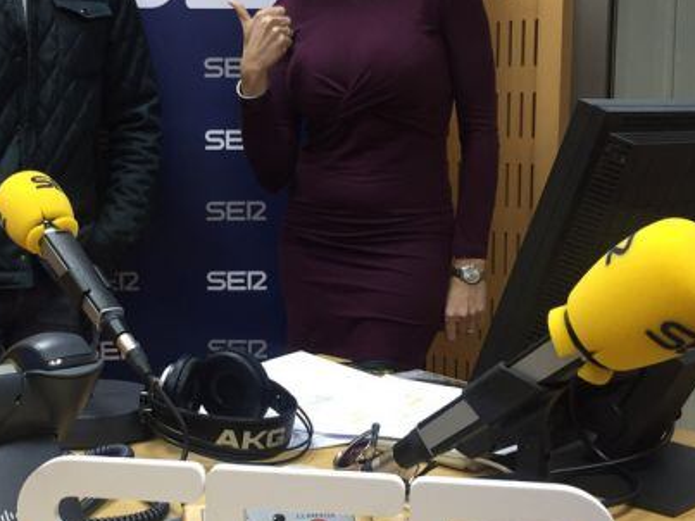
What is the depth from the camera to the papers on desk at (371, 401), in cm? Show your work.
Edges: (261, 364), (441, 406)
Actual size across the view ≈ 28.3 cm
Size in pixels = √((441 - 261)² + (406 - 364)²) = 185 px
Focal length ≈ 1080 px
Depth = focal length · actual size / size in pixels = 1080 · 28.3 / 185 = 165.2 cm
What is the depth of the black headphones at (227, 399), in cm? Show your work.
Edges: (143, 414), (306, 414)
Actual size across the view ≈ 22.6 cm
Size in pixels = 306 - 143 = 163 px
Depth = focal length · actual size / size in pixels = 1080 · 22.6 / 163 = 149.7 cm
